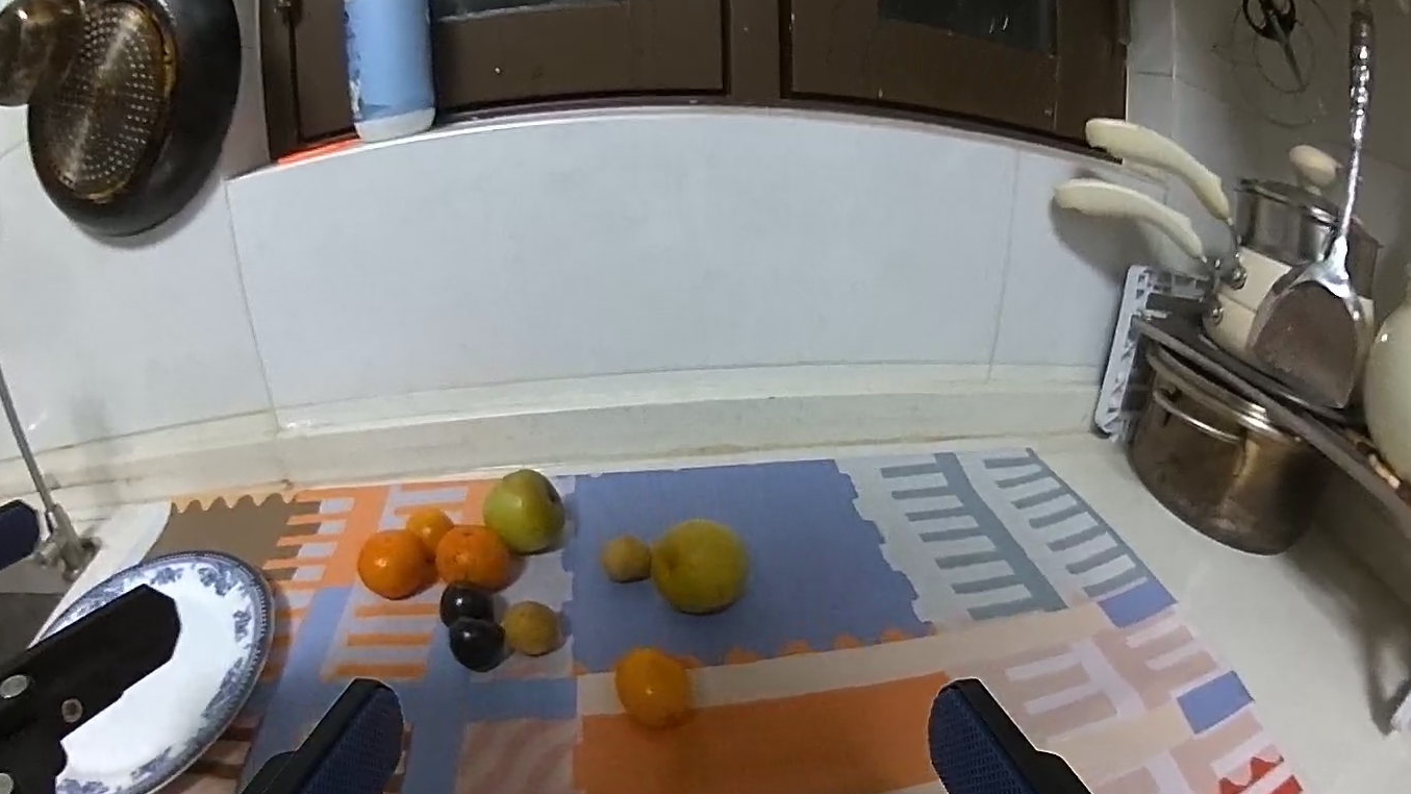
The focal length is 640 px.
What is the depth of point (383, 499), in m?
0.429
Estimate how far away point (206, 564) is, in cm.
35.0
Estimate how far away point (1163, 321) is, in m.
0.406
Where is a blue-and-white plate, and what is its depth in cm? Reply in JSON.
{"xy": [155, 732], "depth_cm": 24.1}
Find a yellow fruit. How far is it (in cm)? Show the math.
Position in the image: (699, 563)
Opposite edges: (652, 566), (748, 566)
Apparent span = 748 - 652 = 96 px
Actual span: about 4.9 cm
Distance = focal length * actual span / apparent span = 640 * 4.9 / 96 = 32.7 cm
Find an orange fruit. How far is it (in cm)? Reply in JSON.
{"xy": [393, 563], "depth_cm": 33.4}
